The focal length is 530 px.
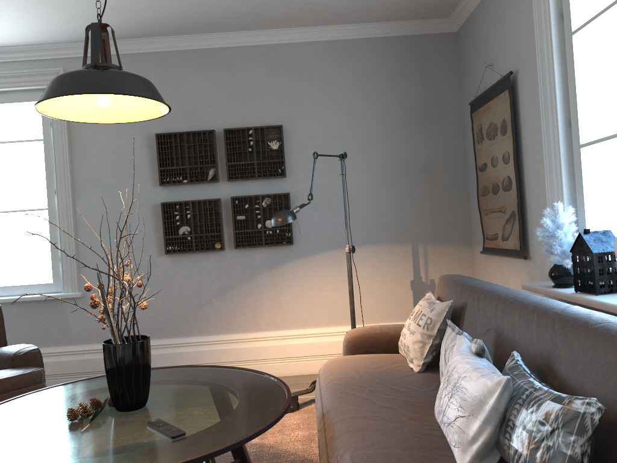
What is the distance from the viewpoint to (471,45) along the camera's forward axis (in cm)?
400

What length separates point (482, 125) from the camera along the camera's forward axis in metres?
3.75

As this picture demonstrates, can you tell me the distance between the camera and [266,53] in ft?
14.1

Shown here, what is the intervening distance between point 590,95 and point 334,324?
251cm

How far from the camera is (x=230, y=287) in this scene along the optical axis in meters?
4.27

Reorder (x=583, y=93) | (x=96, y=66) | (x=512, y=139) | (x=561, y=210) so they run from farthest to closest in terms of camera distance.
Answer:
(x=512, y=139) → (x=561, y=210) → (x=583, y=93) → (x=96, y=66)

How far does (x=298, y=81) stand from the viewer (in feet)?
14.1

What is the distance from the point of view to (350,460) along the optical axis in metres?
1.64

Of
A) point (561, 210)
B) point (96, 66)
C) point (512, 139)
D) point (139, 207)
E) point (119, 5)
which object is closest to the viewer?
point (96, 66)

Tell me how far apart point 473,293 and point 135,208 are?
283 centimetres

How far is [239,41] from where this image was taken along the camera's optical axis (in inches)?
168

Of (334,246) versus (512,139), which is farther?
(334,246)

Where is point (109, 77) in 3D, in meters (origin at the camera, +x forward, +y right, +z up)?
(1.92, -0.71, 0.54)

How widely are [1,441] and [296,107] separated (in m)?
3.14

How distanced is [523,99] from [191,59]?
2.55 meters

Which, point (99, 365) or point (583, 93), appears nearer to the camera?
point (583, 93)

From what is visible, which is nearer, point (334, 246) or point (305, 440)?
point (305, 440)

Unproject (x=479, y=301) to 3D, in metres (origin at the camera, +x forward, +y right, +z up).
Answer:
(2.35, 0.75, -0.32)

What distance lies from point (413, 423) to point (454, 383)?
12.0 inches

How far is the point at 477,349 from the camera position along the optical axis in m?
1.75

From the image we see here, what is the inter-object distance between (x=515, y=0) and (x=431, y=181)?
1.50 m

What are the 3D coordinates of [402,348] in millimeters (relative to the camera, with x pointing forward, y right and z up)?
(2814, 493, -632)

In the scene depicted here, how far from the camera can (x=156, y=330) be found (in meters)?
4.26
